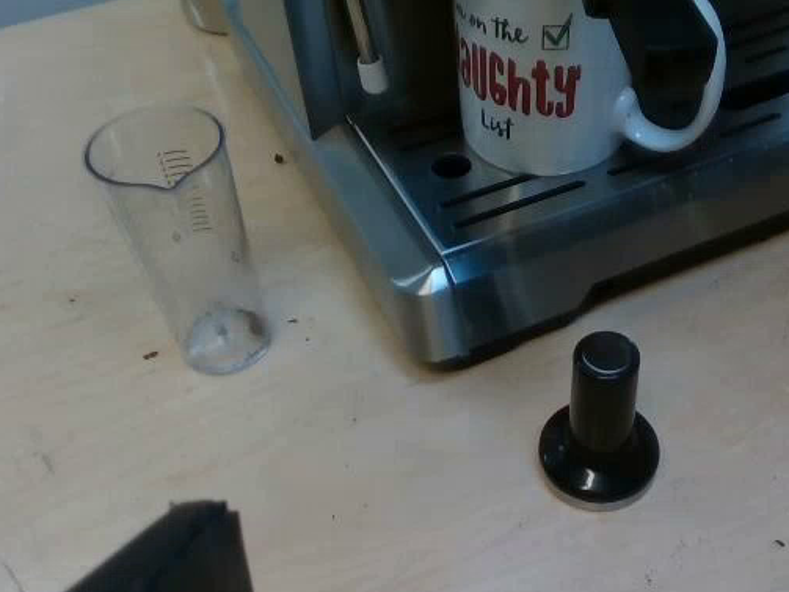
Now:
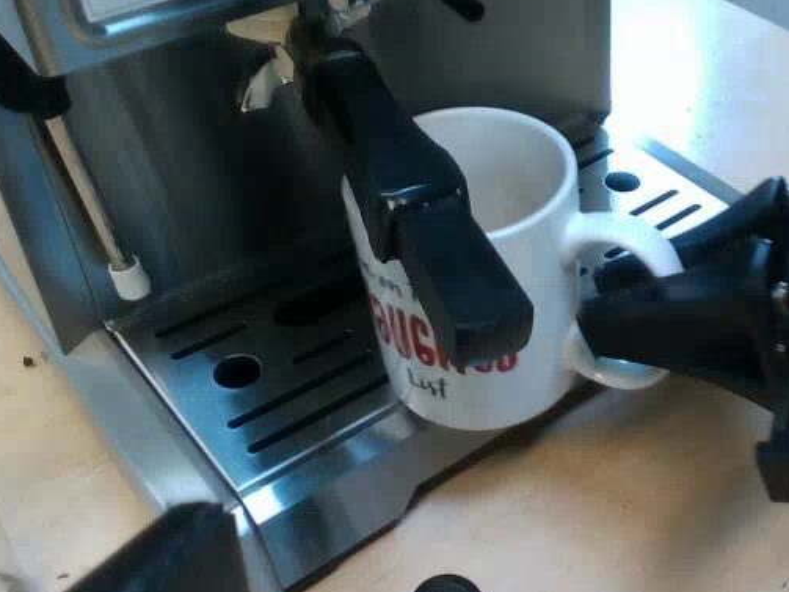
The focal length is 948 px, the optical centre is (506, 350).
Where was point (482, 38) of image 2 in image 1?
out of view
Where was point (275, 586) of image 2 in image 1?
[461, 344]
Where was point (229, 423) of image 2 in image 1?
[441, 203]
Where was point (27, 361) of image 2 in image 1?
[278, 158]
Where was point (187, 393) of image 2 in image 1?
[408, 177]
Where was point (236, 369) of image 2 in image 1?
[450, 164]
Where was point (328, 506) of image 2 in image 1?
[515, 282]
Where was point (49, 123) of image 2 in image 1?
out of view
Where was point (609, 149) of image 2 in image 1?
out of view
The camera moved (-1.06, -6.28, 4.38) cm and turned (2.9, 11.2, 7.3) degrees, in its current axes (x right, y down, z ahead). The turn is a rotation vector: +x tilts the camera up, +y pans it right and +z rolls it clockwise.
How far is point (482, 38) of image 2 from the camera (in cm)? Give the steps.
Match in image 1: out of view, so can't triangulate
Estimated depth: about 44.7 cm
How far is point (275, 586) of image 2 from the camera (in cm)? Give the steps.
Match in image 1: (461, 344)
Lens distortion: small
With the camera's turn undone = (461, 344) rotated by (-2.9, -11.2, -7.3) degrees = (274, 411)
Disparity in y = 411 - 586 = -175 px
Pixels from centre = 411 - 350 = 61 px
Depth = (focal length * move down - pixels from centre * move ahead) / disparity = (948 * (-6.28) - 61 * 4.38) / (-175) = (-5953.44 - 267.18) / (-175) = -6220.62 / (-175) = 35.5 cm
